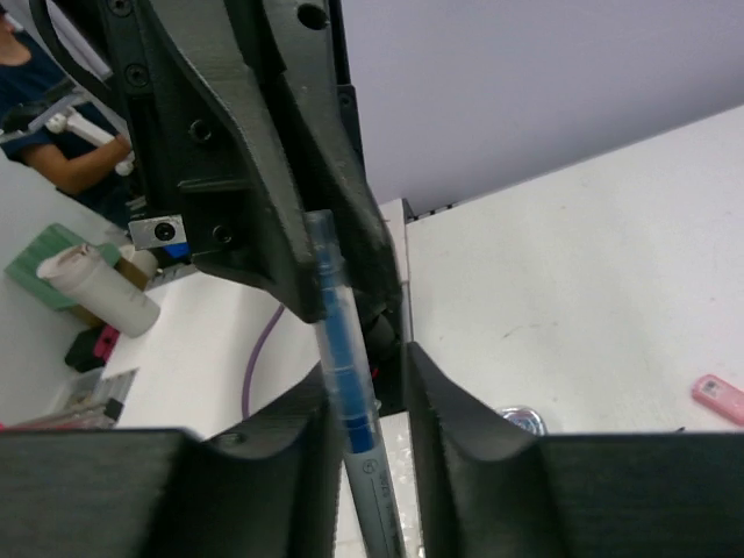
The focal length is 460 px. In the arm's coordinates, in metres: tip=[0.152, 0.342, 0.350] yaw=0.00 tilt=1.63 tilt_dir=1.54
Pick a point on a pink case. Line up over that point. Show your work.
Pink case: pixel (716, 394)
Going straight down, the gripper lands at: (376, 341)
Gap right in the picture ≈ 0.172 m
Gap up in the picture ≈ 0.112 m (measured in the arm's xy plane; from this camera angle, the point appears below the landing spot)
Picture right, in the arm's axes = (cos(yaw), sin(yaw)) = (cos(0.00), sin(0.00)) = (1.000, 0.000)
Picture up, in the arm's axes = (-sin(yaw), cos(yaw)) = (0.000, 1.000)
Move = gap right × picture right + gap up × picture up = 0.172 × (1.000, 0.000) + 0.112 × (0.000, 1.000) = (0.172, 0.112) m
Goal = tip + move = (0.152, 0.342) + (0.172, 0.112) = (0.324, 0.454) m
Length of the move = √(0.172² + 0.112²) = 0.205 m
Lined up before moving (within 0.02 m)? 0.205 ≥ 0.02, so no
